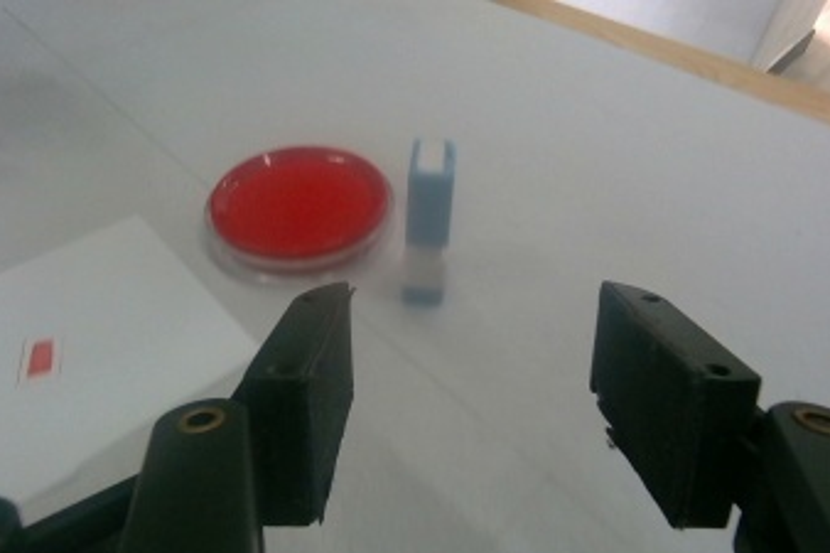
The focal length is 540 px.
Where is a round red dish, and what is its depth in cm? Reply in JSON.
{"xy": [298, 205], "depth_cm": 22.9}
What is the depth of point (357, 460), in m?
0.17
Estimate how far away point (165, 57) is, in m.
0.35
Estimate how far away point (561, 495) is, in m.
0.16
